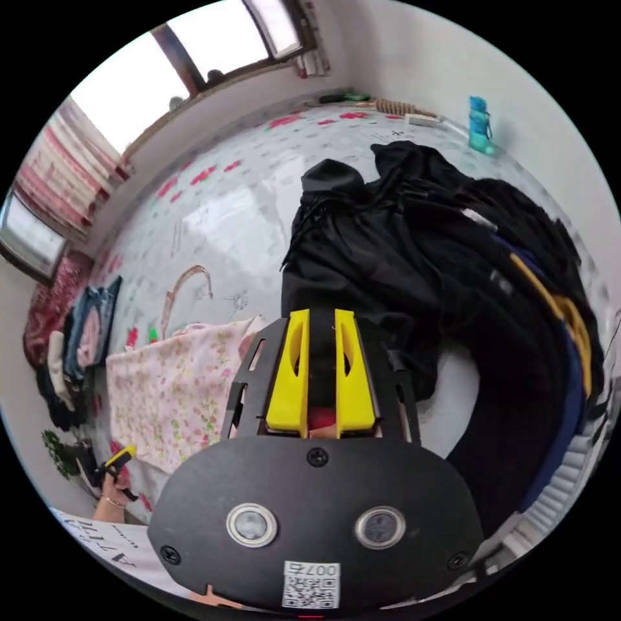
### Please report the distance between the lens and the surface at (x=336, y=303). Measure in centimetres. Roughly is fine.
22 centimetres.

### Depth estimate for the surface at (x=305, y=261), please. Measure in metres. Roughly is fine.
0.25 metres.

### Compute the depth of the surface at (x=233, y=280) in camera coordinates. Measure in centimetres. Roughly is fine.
32 centimetres.

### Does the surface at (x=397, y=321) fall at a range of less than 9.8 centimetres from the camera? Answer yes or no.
No.

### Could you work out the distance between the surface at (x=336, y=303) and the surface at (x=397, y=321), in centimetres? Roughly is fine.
8 centimetres.

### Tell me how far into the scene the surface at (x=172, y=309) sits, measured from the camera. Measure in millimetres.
342 millimetres.

